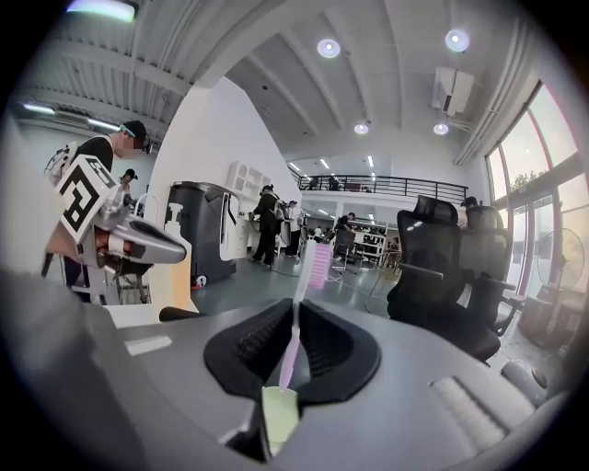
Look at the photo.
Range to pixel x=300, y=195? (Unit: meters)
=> 4.822 m
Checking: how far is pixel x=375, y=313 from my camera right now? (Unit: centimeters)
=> 133.2 cm
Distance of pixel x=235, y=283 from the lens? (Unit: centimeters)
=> 146.5 cm
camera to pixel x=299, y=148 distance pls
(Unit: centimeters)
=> 662.2 cm
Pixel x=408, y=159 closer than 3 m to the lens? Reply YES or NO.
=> NO
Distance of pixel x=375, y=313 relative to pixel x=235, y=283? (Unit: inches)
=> 65.1 in
